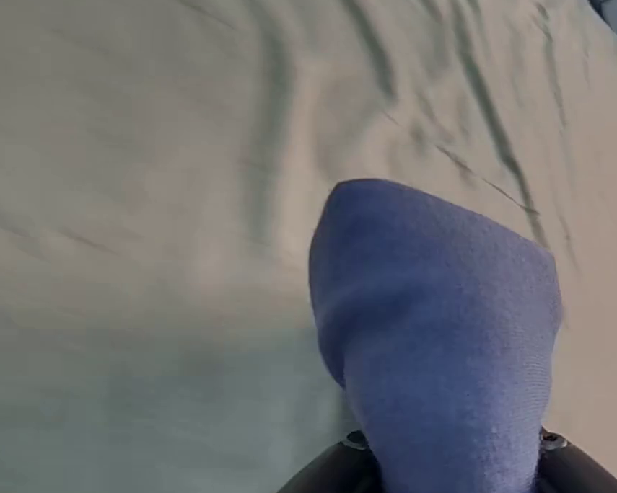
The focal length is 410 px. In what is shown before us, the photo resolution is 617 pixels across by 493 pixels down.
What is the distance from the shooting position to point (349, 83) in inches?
10.17

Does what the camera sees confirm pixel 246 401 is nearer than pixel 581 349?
Yes

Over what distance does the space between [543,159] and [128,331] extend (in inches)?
14.93

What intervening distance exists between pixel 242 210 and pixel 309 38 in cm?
12.9

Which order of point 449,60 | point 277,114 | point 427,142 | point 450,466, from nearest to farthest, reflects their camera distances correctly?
point 450,466, point 277,114, point 427,142, point 449,60

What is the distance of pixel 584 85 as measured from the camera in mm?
486

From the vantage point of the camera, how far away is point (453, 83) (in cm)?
31.1

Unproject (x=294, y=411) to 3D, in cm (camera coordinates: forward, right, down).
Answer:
(18.9, -1.0, 7.7)

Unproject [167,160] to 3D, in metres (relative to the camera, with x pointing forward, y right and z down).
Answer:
(0.193, -0.070, -0.040)

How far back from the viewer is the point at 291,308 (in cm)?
20.3

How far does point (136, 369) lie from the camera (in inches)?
6.48

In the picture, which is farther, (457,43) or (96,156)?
(457,43)

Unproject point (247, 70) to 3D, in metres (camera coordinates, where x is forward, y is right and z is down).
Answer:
(0.225, -0.040, -0.098)

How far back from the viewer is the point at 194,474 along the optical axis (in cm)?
16.1

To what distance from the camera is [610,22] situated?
2.34 metres

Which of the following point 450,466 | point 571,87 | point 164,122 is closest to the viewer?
point 450,466

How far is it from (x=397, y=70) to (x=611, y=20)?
352.8 cm

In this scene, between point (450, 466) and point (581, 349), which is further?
point (581, 349)

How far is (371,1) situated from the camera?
291 mm

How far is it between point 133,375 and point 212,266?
6.0 centimetres

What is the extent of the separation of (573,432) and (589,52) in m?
0.65

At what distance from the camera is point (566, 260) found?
0.33 m

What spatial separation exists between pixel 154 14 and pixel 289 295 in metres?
0.17
